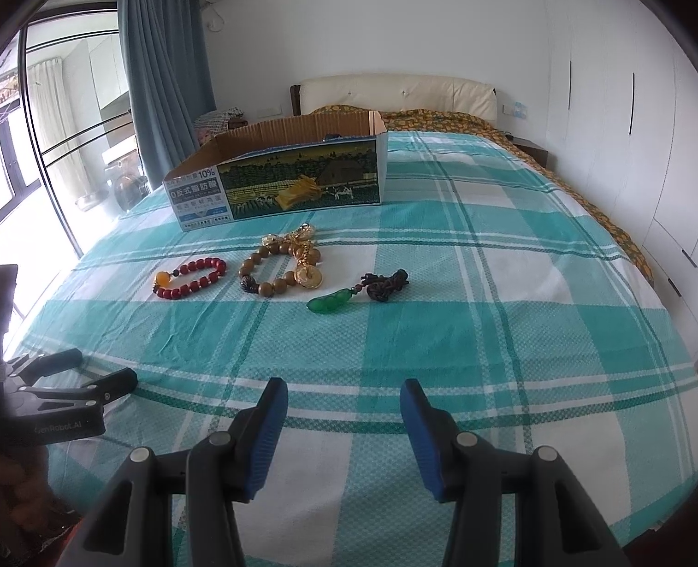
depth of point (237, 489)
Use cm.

5 centimeters

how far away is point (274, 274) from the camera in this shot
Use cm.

24 centimeters

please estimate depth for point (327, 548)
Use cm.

8 centimeters

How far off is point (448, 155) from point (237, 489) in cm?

58 centimeters

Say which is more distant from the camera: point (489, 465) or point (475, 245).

point (475, 245)

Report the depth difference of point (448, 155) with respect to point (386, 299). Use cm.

29 centimeters

